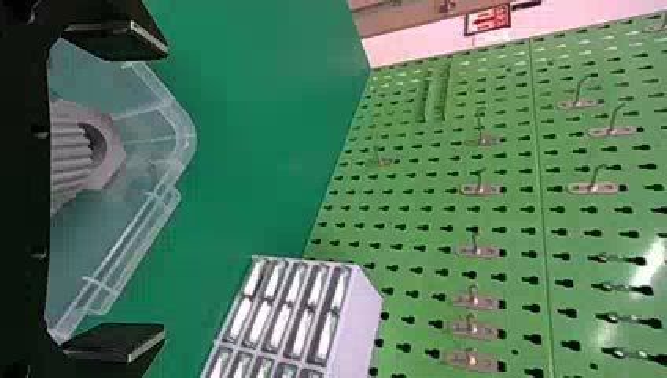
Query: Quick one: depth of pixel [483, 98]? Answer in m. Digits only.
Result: 0.912
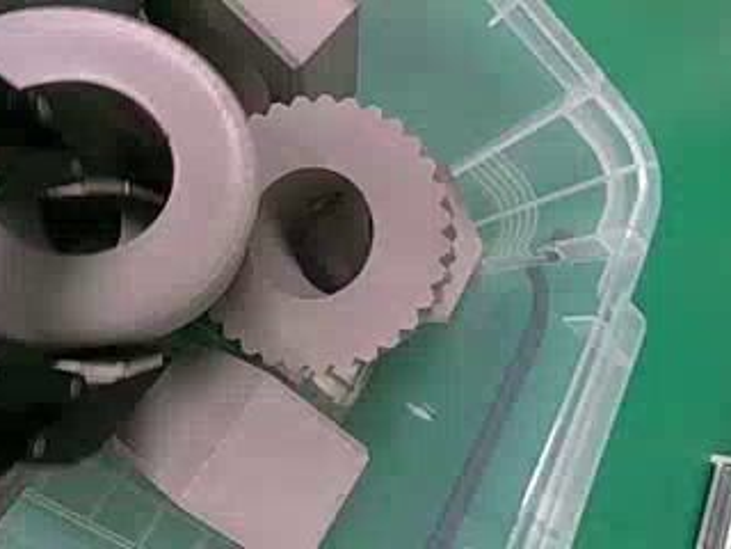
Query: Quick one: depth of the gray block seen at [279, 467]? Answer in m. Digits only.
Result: 0.166
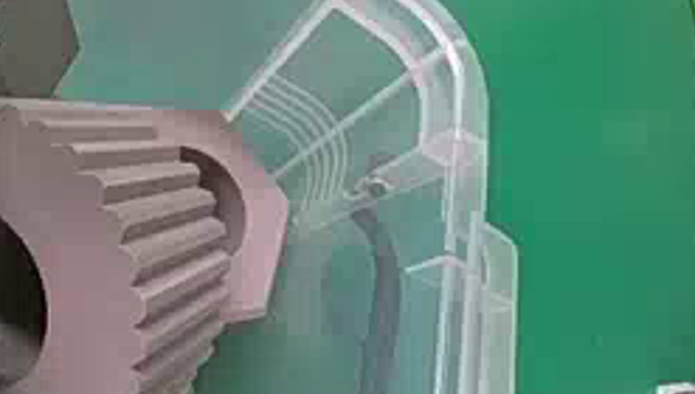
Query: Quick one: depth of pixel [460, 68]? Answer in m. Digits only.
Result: 0.199
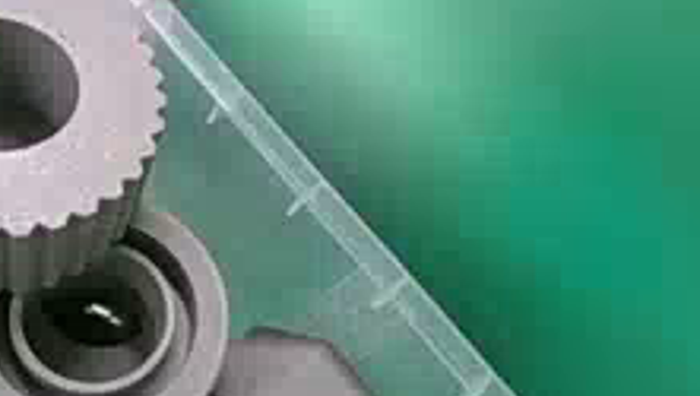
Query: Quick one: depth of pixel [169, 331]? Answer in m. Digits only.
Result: 0.246
